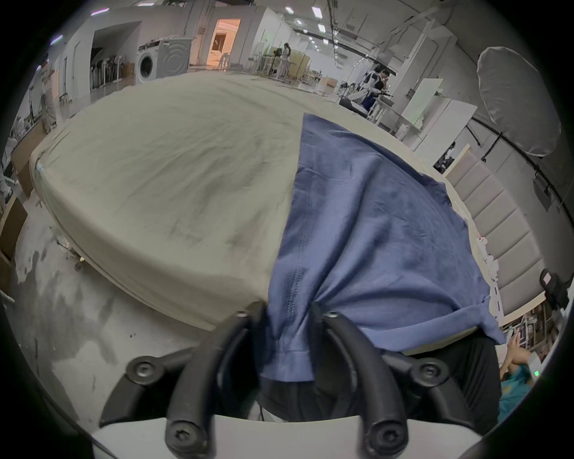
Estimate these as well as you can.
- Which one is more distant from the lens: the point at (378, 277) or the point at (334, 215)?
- the point at (334, 215)
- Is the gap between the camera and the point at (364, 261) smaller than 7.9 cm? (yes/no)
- no
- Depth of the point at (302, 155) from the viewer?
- 22.8 cm
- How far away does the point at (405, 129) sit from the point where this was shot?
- 302.9 cm
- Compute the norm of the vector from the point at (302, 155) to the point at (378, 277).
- 18.5 cm
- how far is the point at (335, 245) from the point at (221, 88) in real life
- 56.2 cm
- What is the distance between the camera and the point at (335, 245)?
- 14.8 cm
